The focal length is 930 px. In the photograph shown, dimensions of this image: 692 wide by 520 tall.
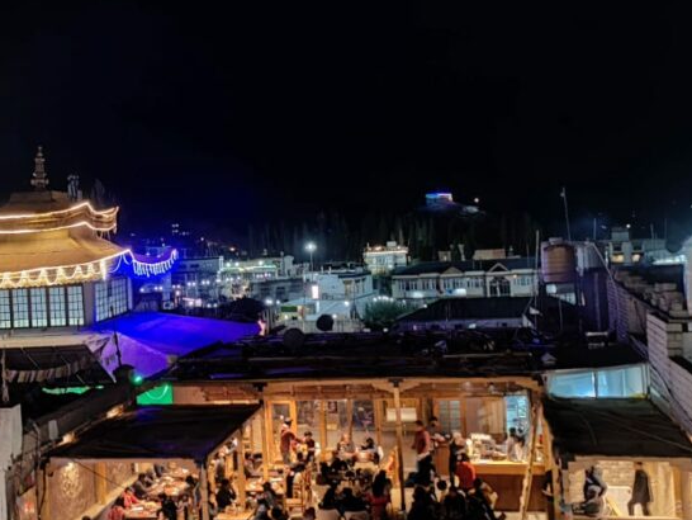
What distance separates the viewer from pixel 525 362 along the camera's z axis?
19344 mm

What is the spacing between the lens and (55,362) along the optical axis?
19.0 m

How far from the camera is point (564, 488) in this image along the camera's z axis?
51.2 feet

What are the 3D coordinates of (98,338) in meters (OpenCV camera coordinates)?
(-6.23, 1.98, 22.83)

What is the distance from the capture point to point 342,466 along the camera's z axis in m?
18.8

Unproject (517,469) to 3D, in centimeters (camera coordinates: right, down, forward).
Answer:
(332, 419, 1951)

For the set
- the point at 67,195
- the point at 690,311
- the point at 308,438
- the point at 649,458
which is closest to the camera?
the point at 649,458

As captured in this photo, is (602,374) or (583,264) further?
(583,264)

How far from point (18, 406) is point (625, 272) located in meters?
17.1

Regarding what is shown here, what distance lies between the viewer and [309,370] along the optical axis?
60.3 ft

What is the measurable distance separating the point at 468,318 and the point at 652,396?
1197 inches

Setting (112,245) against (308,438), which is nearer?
(308,438)

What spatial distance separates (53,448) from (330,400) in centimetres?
835

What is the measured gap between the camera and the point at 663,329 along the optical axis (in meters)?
16.9

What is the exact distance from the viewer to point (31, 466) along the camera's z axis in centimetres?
1438

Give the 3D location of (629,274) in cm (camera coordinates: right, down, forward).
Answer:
(695, 36, 2491)

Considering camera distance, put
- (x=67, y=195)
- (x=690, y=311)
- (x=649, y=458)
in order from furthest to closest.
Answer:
(x=67, y=195) > (x=690, y=311) > (x=649, y=458)

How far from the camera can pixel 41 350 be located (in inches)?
777

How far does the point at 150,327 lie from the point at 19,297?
14.3 ft

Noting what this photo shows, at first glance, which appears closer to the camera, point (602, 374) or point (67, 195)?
point (602, 374)

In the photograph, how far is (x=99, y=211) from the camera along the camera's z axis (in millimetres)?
33643

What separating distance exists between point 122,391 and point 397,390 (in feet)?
18.3

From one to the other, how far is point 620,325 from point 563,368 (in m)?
5.78
